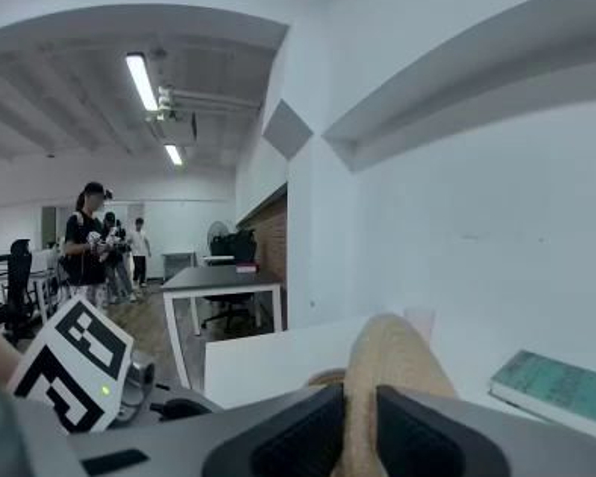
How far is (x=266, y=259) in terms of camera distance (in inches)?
115.24

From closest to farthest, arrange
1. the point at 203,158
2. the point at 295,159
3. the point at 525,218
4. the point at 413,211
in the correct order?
the point at 525,218
the point at 413,211
the point at 295,159
the point at 203,158

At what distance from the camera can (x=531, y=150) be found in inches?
12.26

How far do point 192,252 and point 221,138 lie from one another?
2.542m

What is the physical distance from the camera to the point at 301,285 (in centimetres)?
106.4

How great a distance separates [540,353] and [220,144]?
567.8cm

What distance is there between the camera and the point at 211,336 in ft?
7.908

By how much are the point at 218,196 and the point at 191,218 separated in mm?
803

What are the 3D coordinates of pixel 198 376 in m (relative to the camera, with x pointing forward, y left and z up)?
(1.609, 0.832, -1.034)

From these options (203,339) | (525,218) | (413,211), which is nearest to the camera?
(525,218)

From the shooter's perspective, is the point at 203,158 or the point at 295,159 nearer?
the point at 295,159

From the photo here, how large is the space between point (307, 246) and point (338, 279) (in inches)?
7.76

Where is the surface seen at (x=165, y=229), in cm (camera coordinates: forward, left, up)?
(519.2, 303.5, 26.2)

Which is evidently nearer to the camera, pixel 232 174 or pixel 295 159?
pixel 295 159

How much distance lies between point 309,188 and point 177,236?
5115 mm

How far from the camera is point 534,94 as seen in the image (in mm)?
289

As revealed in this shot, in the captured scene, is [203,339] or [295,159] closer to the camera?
[295,159]

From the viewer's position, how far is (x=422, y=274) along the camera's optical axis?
604mm

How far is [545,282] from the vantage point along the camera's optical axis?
277 mm

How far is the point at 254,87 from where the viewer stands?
301.5 cm

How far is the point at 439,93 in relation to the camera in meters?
0.541

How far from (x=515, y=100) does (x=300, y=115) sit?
789mm

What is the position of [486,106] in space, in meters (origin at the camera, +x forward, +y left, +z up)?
(0.408, -0.431, 0.350)
